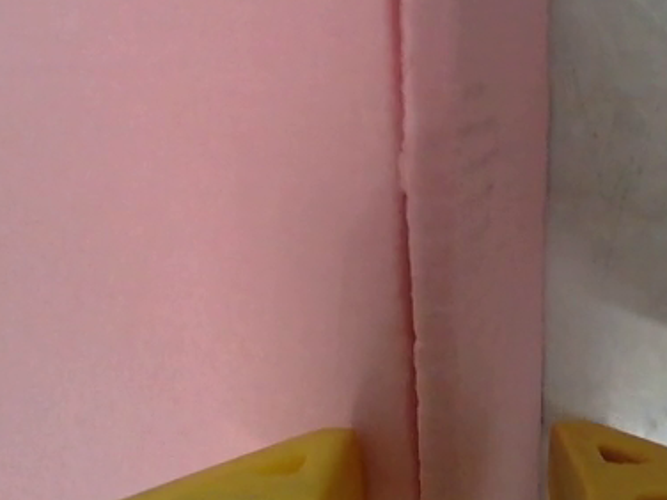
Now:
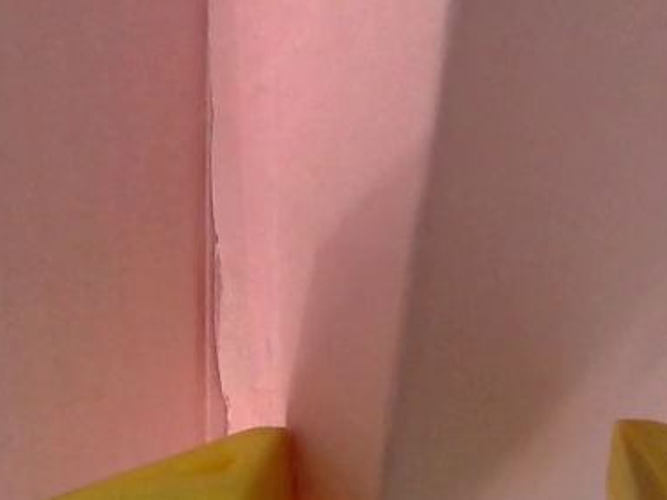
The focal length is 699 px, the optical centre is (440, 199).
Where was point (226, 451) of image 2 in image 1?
on the gripper
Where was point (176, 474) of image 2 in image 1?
on the gripper
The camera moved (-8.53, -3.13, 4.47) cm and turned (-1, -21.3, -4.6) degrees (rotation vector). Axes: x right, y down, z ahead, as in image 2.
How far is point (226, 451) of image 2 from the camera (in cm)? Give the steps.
Match in image 1: it moves with the camera, so can't triangulate
Depth ~ 8.2 cm
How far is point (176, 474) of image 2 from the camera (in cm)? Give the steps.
Match in image 1: it moves with the camera, so can't triangulate
Depth ~ 7.6 cm
